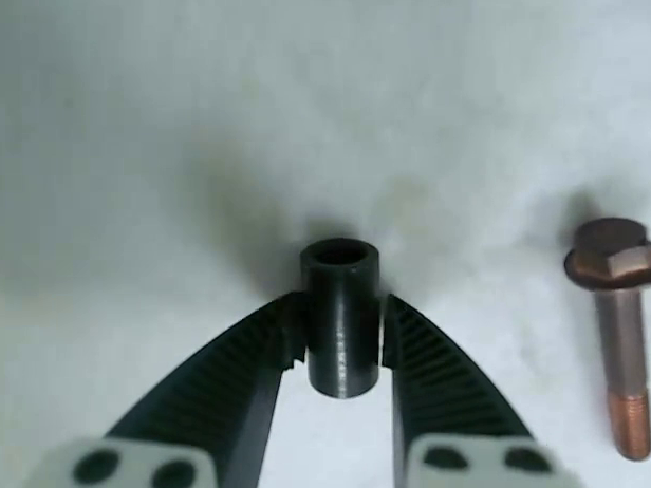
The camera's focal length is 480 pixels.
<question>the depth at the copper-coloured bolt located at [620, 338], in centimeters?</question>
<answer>12.4</answer>
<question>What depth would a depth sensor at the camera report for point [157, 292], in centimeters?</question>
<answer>14.0</answer>
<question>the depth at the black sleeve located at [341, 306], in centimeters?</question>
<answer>12.3</answer>
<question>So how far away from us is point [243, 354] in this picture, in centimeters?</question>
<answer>10.8</answer>
